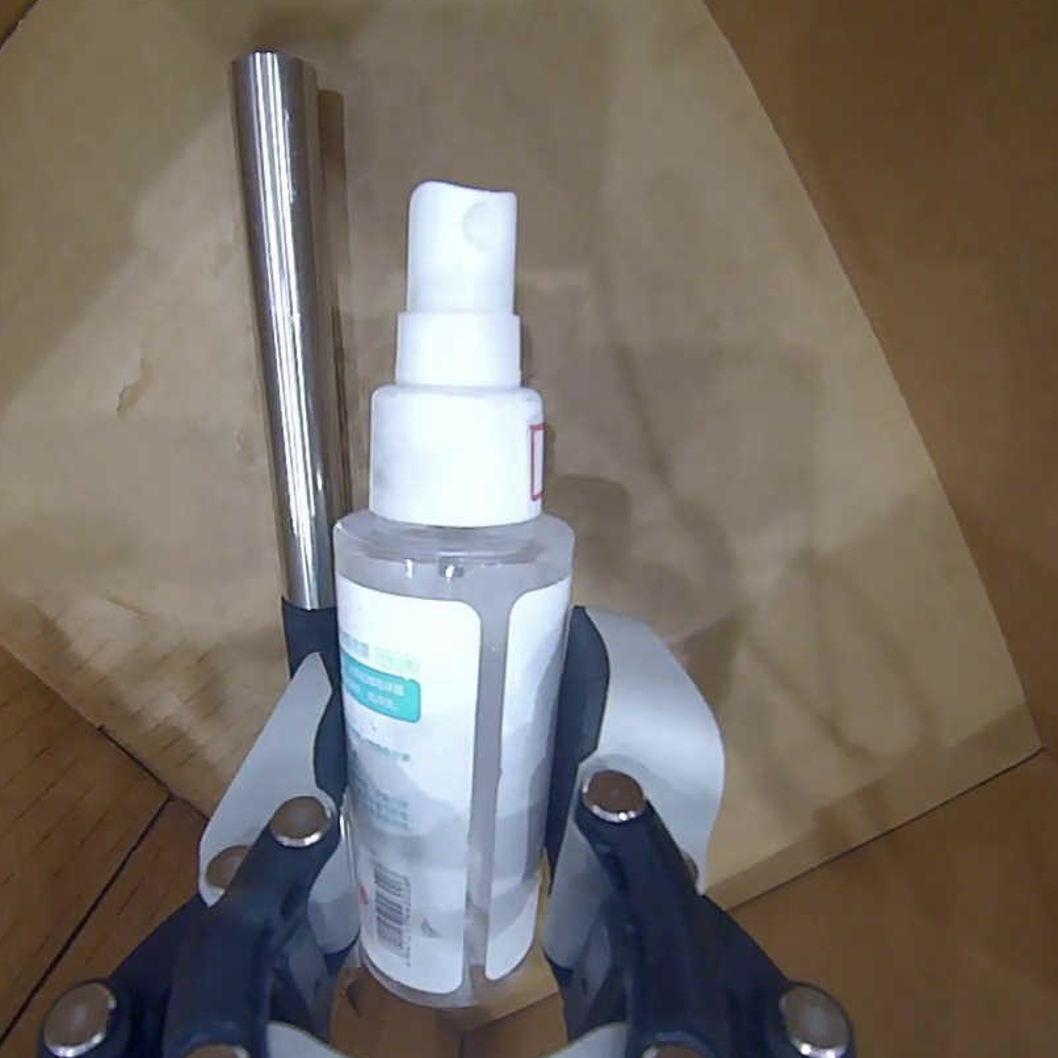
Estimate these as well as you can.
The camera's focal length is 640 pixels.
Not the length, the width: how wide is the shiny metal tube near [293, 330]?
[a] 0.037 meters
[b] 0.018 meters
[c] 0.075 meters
b
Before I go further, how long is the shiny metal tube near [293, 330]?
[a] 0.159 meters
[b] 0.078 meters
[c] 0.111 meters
c
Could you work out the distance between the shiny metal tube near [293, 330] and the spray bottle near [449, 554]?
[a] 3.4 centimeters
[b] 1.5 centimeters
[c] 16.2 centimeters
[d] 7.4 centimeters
d
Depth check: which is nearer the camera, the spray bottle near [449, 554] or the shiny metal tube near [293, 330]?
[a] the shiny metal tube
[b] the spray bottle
b
